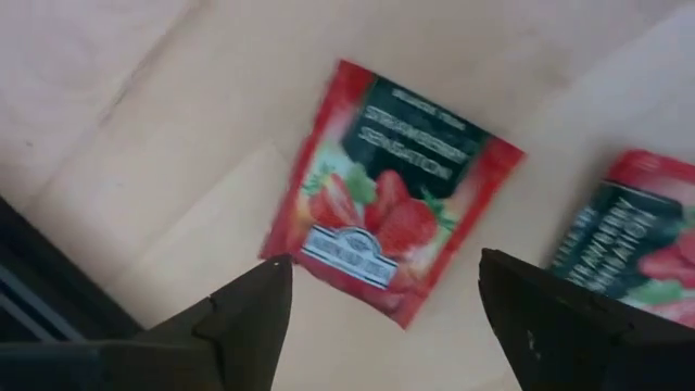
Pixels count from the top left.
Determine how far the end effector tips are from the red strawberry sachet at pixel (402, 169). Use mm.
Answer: approx 29 mm
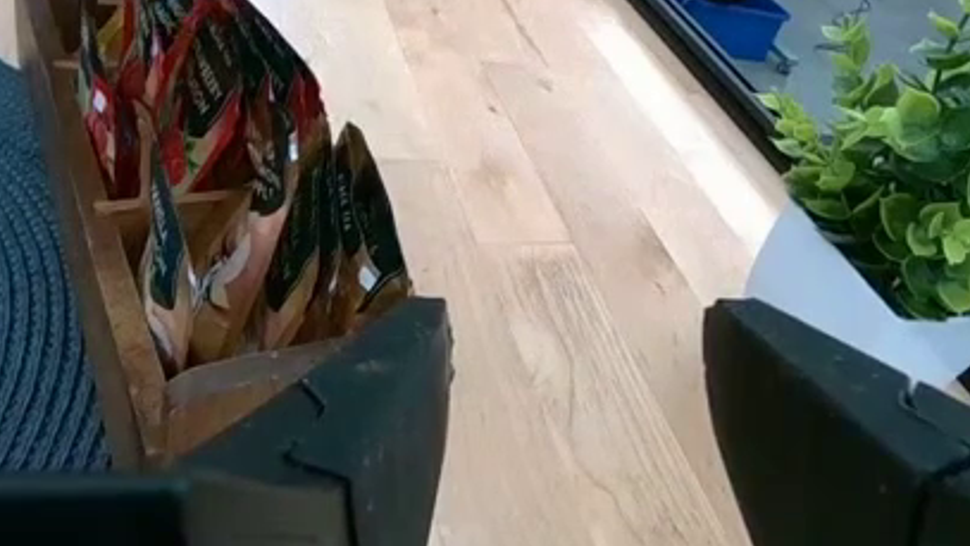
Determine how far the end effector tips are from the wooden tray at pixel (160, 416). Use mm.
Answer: approx 104 mm
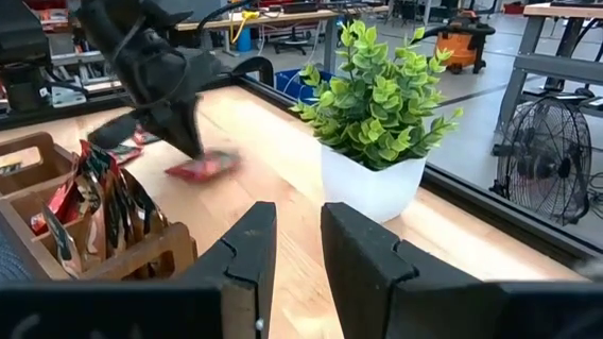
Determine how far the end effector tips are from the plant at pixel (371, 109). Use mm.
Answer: approx 158 mm
